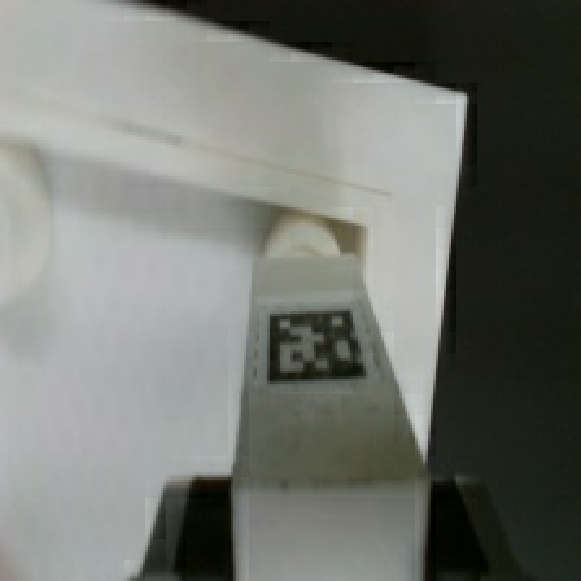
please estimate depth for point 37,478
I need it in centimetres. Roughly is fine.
That's 17 cm.
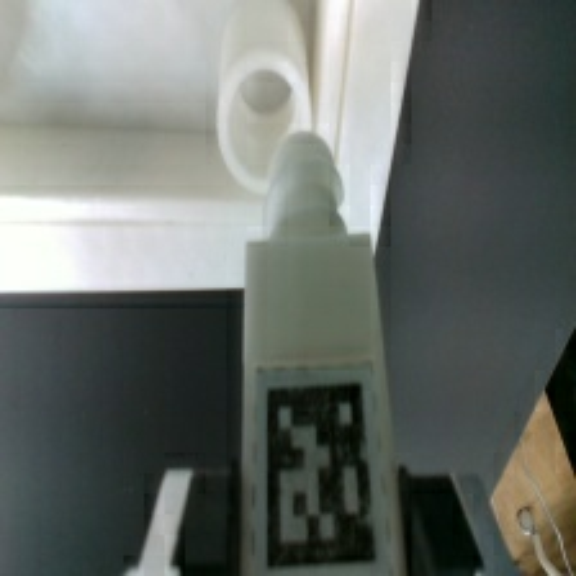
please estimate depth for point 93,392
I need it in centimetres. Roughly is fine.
That's 24 cm.
